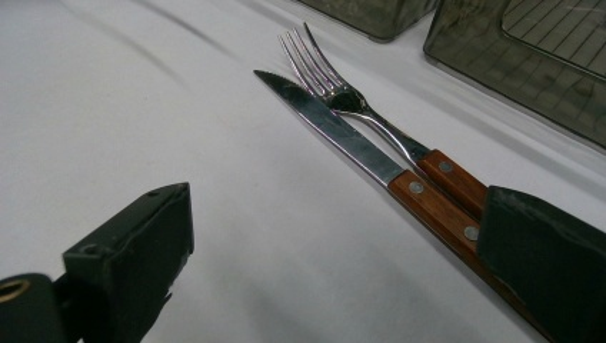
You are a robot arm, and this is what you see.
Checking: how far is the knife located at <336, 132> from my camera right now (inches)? About 6.2 inches from the camera.
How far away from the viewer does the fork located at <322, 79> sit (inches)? Looks like 7.2 inches.
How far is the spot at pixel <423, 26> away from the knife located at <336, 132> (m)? Somewhere around 0.120 metres.
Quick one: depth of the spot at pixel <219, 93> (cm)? 17.7 centimetres, roughly.
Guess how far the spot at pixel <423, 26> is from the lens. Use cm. I'd say 21.5 centimetres.
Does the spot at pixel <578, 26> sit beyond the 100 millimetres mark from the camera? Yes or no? yes
